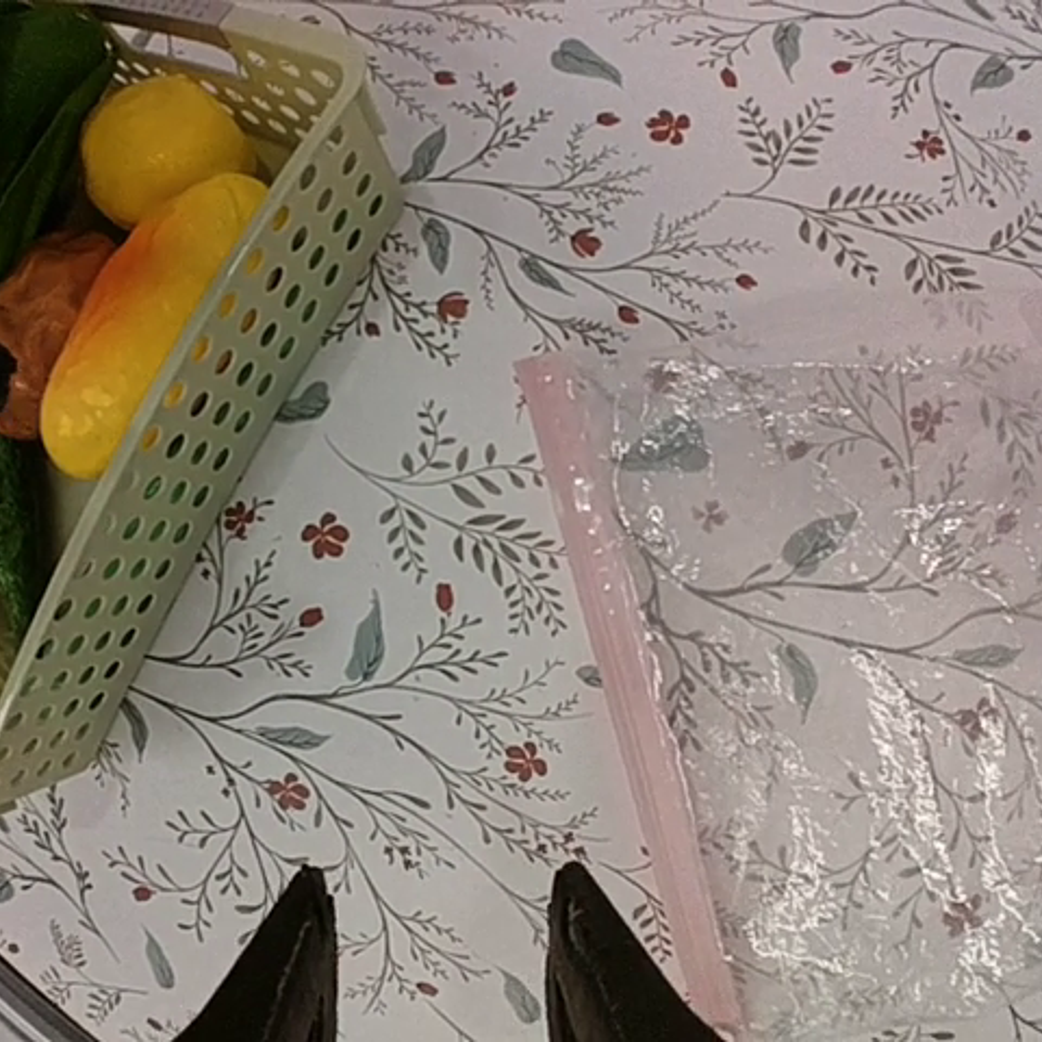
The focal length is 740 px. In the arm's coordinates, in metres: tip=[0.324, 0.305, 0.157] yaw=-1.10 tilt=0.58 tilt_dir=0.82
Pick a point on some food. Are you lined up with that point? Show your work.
Food: at (153, 283)
Spot straight below the gripper: (535, 716)
Error right in the picture ≈ -0.104 m
Error up in the picture ≈ 0.137 m
Picture right, in the arm's axes = (cos(yaw), sin(yaw)) = (cos(-1.10), sin(-1.10)) = (0.454, -0.891)
Picture up, in the arm's axes = (-sin(yaw), cos(yaw)) = (0.891, 0.454)
Move = error right · picture right + error up · picture up = -0.104 · (0.454, -0.891) + 0.137 · (0.891, 0.454) = (0.075, 0.155) m
New position = tip + move = (0.324, 0.305) + (0.075, 0.155) = (0.399, 0.460) m
Length of the move = √(0.075² + 0.155²) = 0.172 m
Lined up (within 0.02 m)? 0.172 ≥ 0.02, so no
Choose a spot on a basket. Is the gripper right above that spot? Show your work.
Basket: at (14, 717)
Spot straight below the gripper: (535, 716)
Error right in the picture ≈ -0.153 m
Error up in the picture ≈ 0.003 m
Picture right, in the arm's axes = (cos(yaw), sin(yaw)) = (cos(-1.10), sin(-1.10)) = (0.454, -0.891)
Picture up, in the arm's axes = (-sin(yaw), cos(yaw)) = (0.891, 0.454)
Move = error right · picture right + error up · picture up = -0.153 · (0.454, -0.891) + 0.003 · (0.891, 0.454) = (-0.067, 0.138) m
New position = tip + move = (0.324, 0.305) + (-0.067, 0.138) = (0.257, 0.443) m
Length of the move = √((-0.067)² + 0.138²) = 0.153 m
Lined up (within 0.02 m)? 0.153 ≥ 0.02, so no
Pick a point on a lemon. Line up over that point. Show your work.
Lemon: at (157, 140)
Spot straight below the gripper: (535, 716)
Error right in the picture ≈ -0.120 m
Error up in the picture ≈ 0.203 m
Picture right, in the arm's axes = (cos(yaw), sin(yaw)) = (cos(-1.10), sin(-1.10)) = (0.454, -0.891)
Picture up, in the arm's axes = (-sin(yaw), cos(yaw)) = (0.891, 0.454)
Move = error right · picture right + error up · picture up = -0.120 · (0.454, -0.891) + 0.203 · (0.891, 0.454) = (0.126, 0.199) m
New position = tip + move = (0.324, 0.305) + (0.126, 0.199) = (0.450, 0.504) m
Length of the move = √(0.126² + 0.199²) = 0.236 m
Lined up already (within 0.02 m)? 0.236 ≥ 0.02, so no
